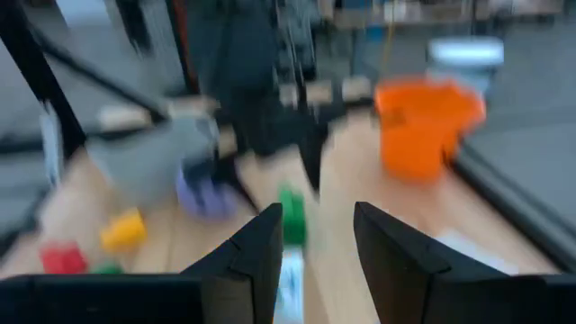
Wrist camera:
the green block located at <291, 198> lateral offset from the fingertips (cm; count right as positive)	-0.8
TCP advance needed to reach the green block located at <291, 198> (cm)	30.5
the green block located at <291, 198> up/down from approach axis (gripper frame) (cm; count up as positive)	-15.2
